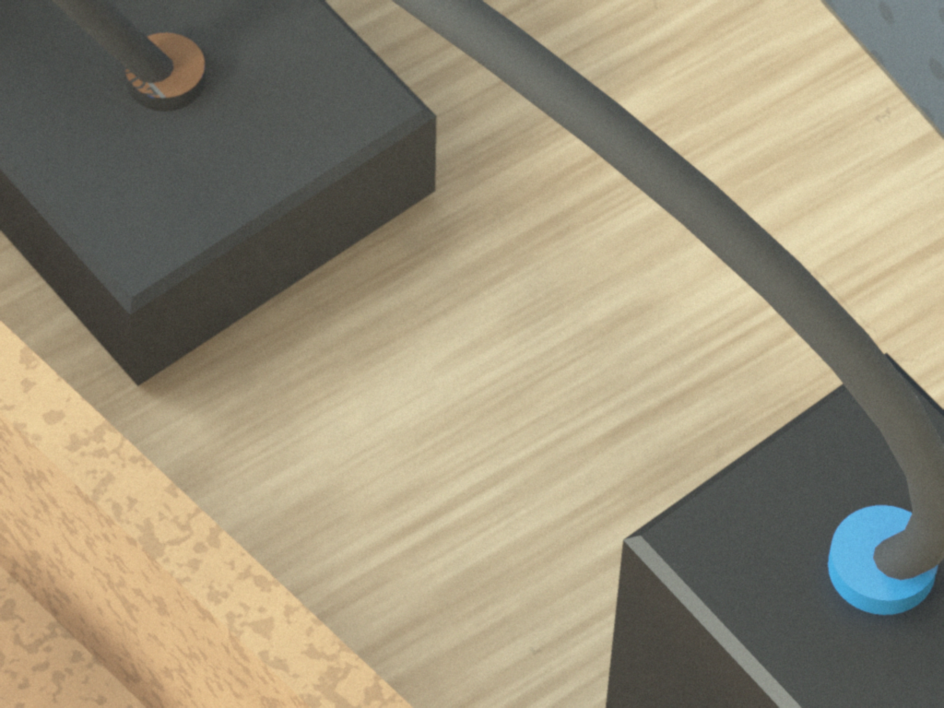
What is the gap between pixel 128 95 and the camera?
80.6 centimetres

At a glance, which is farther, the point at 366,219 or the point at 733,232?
the point at 366,219

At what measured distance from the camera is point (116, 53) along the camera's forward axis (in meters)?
0.79

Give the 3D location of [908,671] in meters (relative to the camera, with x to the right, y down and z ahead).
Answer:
(0.072, 0.052, 0.639)

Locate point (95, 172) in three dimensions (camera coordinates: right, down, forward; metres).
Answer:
(-0.077, -0.037, 0.796)

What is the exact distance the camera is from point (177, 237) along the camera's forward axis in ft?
2.58

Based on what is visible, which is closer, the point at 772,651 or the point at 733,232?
the point at 733,232

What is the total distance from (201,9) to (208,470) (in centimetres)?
9.9

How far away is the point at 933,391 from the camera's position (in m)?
0.81

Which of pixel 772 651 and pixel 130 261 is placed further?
pixel 130 261

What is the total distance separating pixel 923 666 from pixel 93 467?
16.3cm

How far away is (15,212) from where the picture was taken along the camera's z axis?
0.81 m

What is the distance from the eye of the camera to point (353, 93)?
2.649 ft

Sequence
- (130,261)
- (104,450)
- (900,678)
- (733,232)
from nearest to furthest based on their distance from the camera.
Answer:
1. (733,232)
2. (900,678)
3. (104,450)
4. (130,261)

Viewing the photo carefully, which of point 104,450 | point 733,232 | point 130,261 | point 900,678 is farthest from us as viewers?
point 130,261

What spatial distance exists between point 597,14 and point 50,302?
0.457ft

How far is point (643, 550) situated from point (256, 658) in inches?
3.18

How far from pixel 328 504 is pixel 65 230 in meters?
0.08

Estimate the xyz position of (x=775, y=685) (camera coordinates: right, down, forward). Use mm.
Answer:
(50, 54, 638)

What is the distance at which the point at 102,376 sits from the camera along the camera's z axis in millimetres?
808

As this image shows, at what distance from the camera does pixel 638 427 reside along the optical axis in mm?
804

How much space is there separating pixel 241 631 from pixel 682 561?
8.9 centimetres

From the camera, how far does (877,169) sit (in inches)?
33.01
